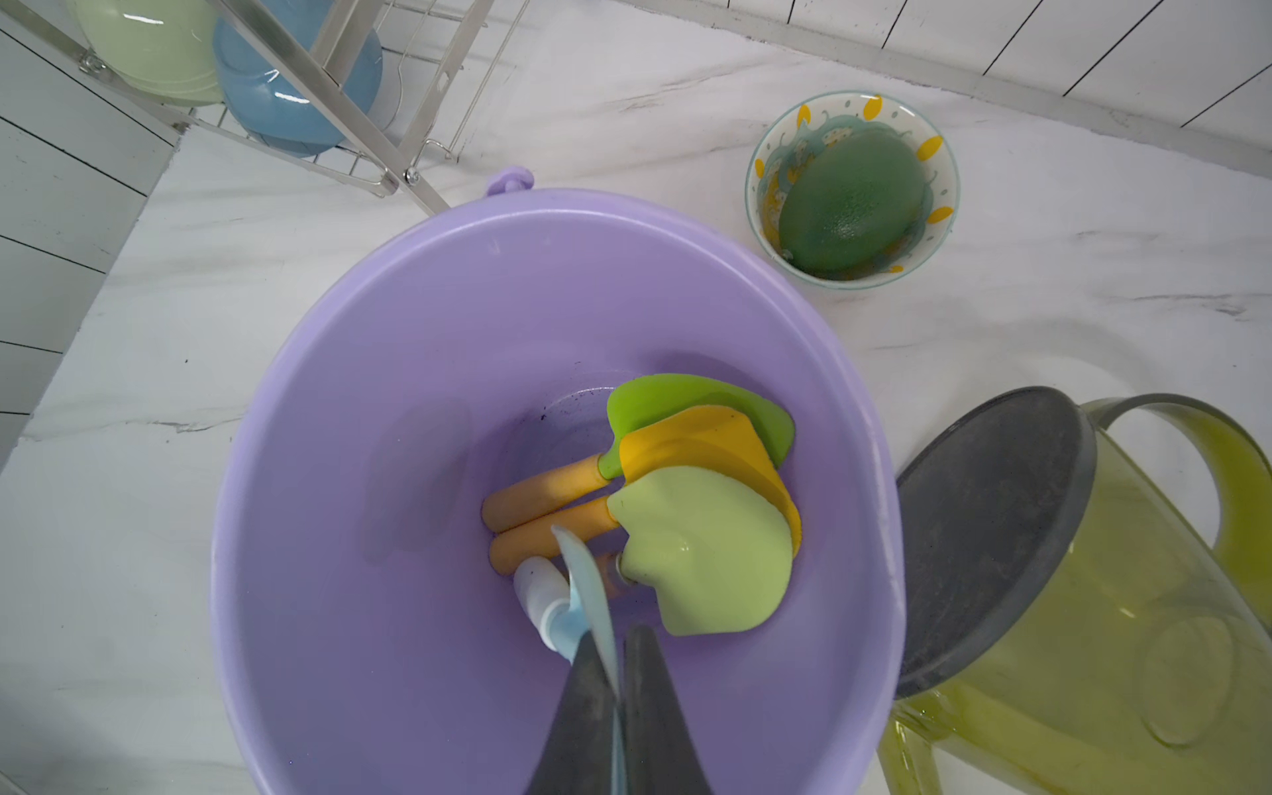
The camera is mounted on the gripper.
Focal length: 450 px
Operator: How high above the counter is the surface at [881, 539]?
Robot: Approximately 0.181 m.
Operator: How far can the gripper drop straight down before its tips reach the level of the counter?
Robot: Approximately 0.209 m.
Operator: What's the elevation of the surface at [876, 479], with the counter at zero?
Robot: Approximately 0.181 m.
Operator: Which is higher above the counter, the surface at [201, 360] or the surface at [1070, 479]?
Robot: The surface at [1070, 479].
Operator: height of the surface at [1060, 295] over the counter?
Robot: Approximately 0.000 m.
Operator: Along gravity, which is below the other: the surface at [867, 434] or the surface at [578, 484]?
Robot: The surface at [578, 484].
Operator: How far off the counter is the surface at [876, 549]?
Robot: Approximately 0.180 m.
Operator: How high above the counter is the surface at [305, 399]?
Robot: Approximately 0.171 m.
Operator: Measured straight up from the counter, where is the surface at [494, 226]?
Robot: Approximately 0.178 m.
